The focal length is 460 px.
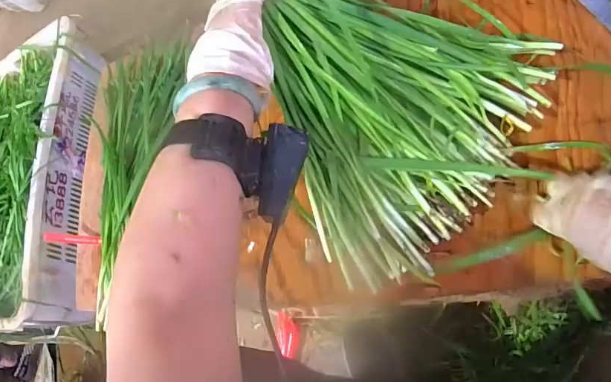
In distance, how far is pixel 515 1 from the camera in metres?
0.46

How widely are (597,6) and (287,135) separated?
385 mm

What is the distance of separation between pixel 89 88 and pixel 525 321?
0.98m

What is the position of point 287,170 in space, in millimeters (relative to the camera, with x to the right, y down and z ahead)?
(-13, -14, 332)

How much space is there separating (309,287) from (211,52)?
0.25 metres

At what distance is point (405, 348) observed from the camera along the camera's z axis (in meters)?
0.70

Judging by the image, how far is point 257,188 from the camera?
1.083ft

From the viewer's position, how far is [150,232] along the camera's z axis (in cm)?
26.6

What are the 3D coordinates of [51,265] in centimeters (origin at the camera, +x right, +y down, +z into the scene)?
(-47.7, 13.0, 74.8)

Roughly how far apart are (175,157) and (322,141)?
0.439ft

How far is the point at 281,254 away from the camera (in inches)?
18.78

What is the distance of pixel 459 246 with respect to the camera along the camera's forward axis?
1.351 feet

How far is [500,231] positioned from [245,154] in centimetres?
24.7

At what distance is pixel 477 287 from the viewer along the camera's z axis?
1.315ft

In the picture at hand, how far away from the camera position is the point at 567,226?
317 millimetres

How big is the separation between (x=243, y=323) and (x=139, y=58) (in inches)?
20.63

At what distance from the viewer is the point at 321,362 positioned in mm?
823

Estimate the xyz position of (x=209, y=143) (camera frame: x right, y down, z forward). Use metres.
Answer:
(-0.065, -0.032, 0.306)
